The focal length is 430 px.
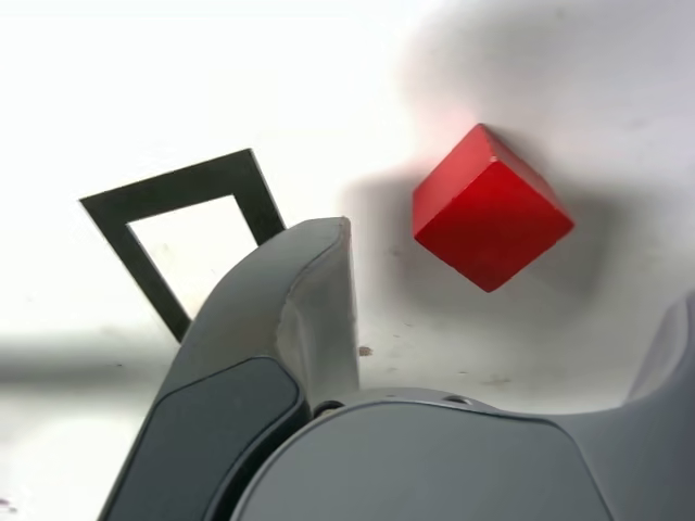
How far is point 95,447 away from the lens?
1.132 feet

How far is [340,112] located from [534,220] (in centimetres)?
8.6

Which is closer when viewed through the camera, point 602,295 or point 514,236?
point 514,236

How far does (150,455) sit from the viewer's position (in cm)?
6.2

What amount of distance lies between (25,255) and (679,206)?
0.33 m

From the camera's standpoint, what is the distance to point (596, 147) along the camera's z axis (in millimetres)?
167

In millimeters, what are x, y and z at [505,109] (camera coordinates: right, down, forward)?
(63, -59, 163)

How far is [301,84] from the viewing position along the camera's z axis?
16.7 cm

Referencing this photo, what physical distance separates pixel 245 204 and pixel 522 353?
0.17m

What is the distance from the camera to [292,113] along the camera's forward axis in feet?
0.57

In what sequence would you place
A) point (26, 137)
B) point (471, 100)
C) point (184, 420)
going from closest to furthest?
1. point (184, 420)
2. point (471, 100)
3. point (26, 137)

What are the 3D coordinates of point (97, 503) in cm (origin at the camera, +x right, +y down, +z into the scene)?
(-23.8, 23.3, 40.4)

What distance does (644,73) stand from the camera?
0.496 ft

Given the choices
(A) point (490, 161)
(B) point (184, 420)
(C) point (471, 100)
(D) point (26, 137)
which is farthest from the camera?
(D) point (26, 137)

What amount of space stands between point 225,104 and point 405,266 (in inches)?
4.33

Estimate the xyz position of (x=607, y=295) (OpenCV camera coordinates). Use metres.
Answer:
(0.129, 0.017, 0.205)

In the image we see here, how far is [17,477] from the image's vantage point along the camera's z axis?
0.39 meters

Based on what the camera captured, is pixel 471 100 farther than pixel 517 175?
Yes

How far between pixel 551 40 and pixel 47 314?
11.87 inches

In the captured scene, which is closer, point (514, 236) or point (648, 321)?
point (514, 236)

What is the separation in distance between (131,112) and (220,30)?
0.06 metres

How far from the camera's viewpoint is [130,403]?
30.3 centimetres

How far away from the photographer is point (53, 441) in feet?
1.14
